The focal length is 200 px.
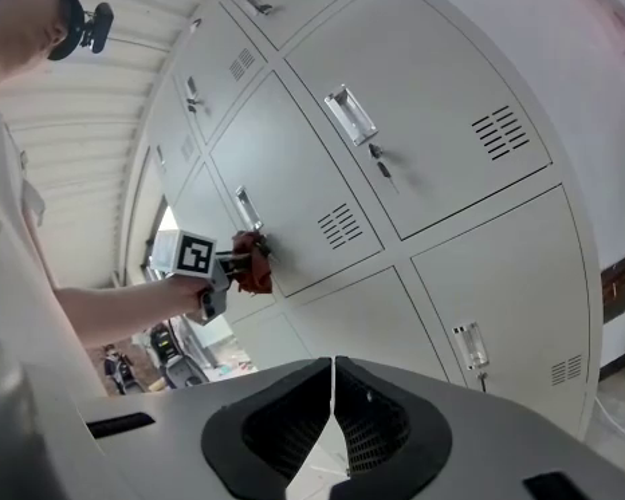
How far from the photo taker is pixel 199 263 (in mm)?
293

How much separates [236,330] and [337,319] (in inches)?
15.18

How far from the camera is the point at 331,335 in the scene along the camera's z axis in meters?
0.42

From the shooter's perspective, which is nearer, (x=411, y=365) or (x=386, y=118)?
(x=386, y=118)

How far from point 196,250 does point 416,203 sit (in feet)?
1.11

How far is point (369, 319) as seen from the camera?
0.36 meters

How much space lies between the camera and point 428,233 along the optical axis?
0.28m

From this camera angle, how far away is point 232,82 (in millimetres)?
396

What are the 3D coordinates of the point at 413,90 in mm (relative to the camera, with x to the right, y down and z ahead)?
(143, -238, 235)

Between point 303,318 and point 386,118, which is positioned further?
point 303,318

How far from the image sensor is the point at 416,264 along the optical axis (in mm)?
297

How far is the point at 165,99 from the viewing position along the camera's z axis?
22.22 inches

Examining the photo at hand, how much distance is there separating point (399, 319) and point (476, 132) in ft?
1.07

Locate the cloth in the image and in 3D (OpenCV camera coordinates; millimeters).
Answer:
[256,262], at (-115, 24, 414)

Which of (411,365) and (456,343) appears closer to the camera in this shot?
(456,343)

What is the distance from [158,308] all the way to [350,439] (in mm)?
312

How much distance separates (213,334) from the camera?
8.070 ft

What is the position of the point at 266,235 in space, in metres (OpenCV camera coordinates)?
(-0.102, -0.033, 0.444)
